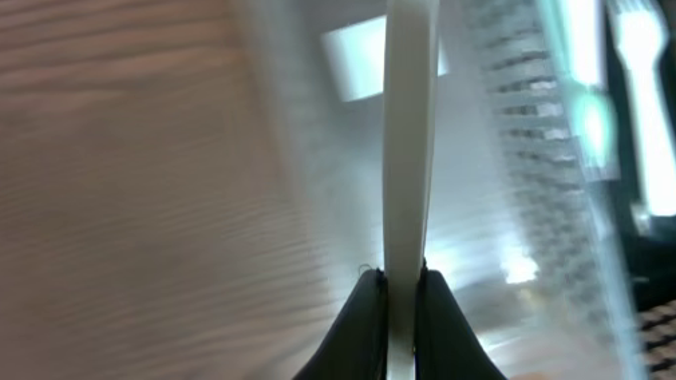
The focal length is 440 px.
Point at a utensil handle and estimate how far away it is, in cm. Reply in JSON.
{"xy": [657, 161], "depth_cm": 29.0}
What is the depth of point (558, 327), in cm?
30.0
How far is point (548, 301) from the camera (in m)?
0.30
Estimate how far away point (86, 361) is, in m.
0.27
